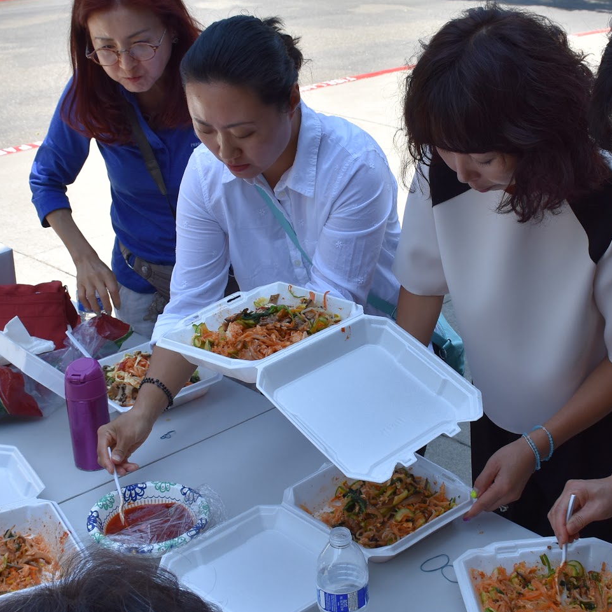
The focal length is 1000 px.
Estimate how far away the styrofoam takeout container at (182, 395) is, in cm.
301.2
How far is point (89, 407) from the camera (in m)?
2.584
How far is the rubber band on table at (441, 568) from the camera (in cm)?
223.0
